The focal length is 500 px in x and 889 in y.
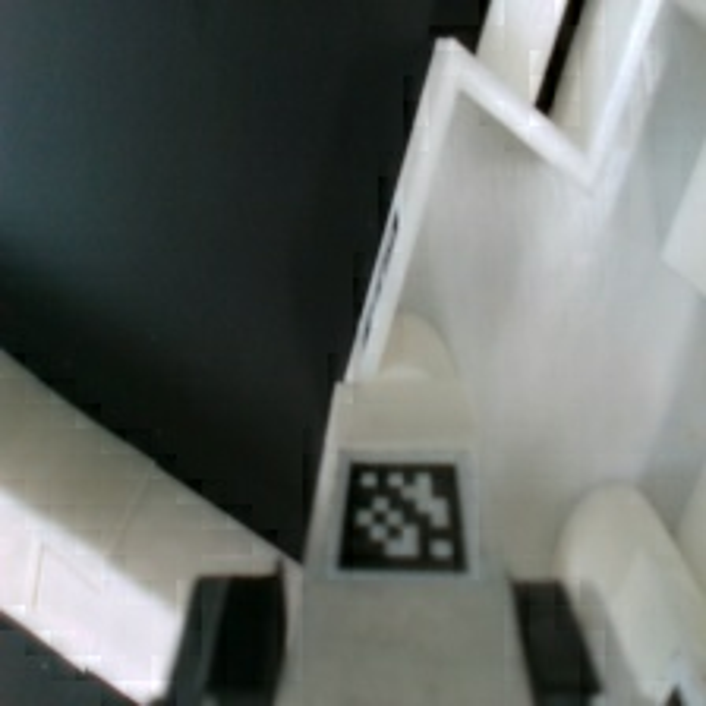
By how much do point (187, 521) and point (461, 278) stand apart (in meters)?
0.086

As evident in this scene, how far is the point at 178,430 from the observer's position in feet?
0.492

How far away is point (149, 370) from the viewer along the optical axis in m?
0.147

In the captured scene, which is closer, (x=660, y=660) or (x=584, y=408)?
(x=660, y=660)

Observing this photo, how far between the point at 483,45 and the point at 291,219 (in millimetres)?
56

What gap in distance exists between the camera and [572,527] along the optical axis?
14.2 centimetres

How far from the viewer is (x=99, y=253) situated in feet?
0.463

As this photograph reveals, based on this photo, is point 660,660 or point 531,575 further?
point 531,575

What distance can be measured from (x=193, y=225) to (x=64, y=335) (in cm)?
4.5

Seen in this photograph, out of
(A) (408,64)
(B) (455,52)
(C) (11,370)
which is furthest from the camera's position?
(C) (11,370)

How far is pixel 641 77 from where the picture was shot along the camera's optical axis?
12.2cm

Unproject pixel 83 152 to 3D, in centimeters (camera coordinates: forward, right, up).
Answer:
(13.6, -7.5, 3.0)

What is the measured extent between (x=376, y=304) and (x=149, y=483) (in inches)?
3.09

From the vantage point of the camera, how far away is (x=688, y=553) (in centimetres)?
13.9

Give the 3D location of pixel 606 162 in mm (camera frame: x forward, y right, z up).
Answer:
(126, 63, 26)

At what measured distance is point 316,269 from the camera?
13.8 centimetres

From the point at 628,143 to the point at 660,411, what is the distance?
0.143ft

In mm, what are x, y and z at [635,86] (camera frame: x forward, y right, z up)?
(123, 68, 36)

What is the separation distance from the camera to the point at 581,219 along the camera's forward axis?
0.129 metres

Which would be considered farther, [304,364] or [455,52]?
[304,364]

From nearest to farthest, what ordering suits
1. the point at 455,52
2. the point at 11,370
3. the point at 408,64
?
the point at 455,52 < the point at 408,64 < the point at 11,370

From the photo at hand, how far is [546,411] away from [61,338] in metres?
0.141

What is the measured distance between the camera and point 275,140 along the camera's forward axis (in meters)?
0.133
